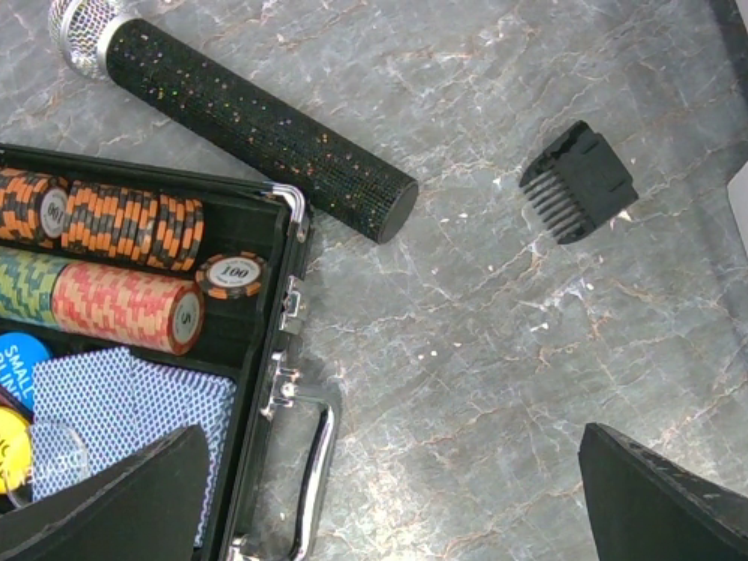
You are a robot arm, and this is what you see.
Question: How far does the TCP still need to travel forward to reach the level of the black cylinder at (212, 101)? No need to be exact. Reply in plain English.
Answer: The along-axis distance from the fingertips to the black cylinder at (212, 101) works out to 24cm.

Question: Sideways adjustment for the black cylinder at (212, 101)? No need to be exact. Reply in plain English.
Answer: Taken left-right from the claw, the black cylinder at (212, 101) is located 10cm left.

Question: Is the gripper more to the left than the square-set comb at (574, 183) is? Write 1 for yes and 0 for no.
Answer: 1

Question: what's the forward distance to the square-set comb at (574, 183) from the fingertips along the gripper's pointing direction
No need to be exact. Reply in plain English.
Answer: The approach depth from the fingertips to the square-set comb at (574, 183) is about 21cm.

